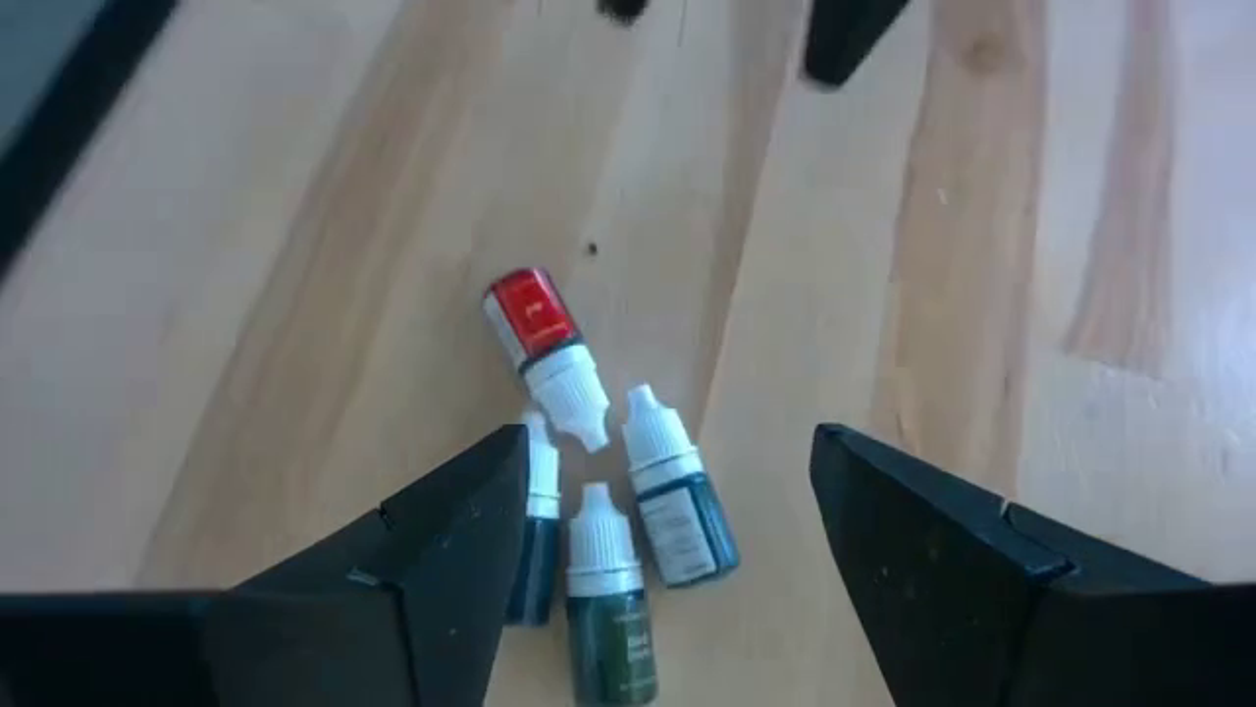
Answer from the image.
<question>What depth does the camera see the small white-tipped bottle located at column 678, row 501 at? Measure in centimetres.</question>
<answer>Approx. 14.9 centimetres</answer>
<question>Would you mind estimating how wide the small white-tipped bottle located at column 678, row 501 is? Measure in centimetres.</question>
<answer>Approx. 1.7 centimetres</answer>
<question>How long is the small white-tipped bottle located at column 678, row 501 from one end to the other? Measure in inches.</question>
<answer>Approx. 1.9 inches</answer>
